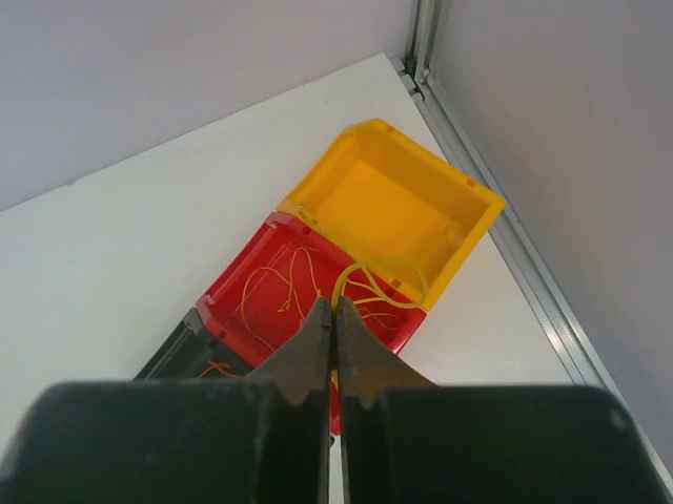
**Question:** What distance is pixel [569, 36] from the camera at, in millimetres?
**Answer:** 290

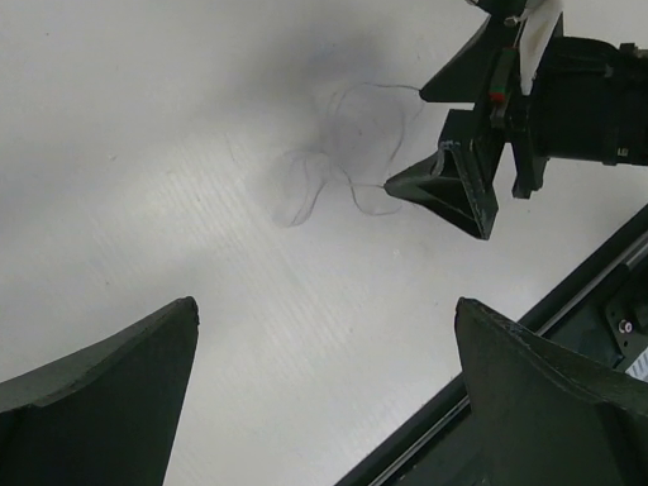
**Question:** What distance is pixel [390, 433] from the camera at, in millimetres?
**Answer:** 422

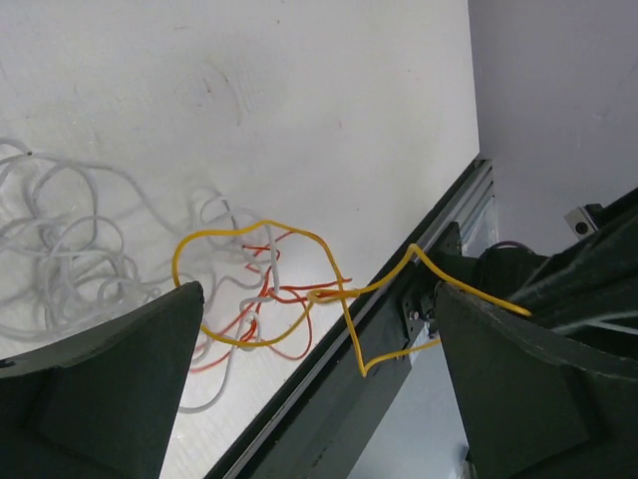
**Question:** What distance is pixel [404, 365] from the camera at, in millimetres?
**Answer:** 505

